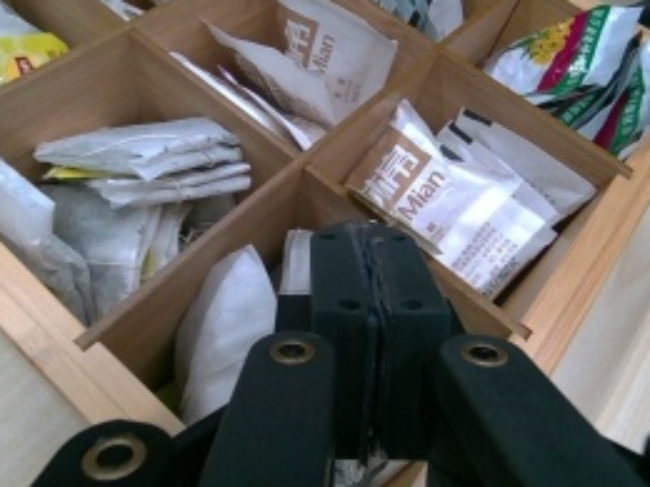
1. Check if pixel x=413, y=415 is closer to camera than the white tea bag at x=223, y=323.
yes
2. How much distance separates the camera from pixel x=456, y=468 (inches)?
2.9 in
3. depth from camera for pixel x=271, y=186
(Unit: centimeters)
13.8 cm
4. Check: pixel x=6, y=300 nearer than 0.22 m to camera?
yes
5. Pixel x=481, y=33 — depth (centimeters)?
20.6 cm
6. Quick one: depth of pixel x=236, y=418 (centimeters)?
6.1 cm
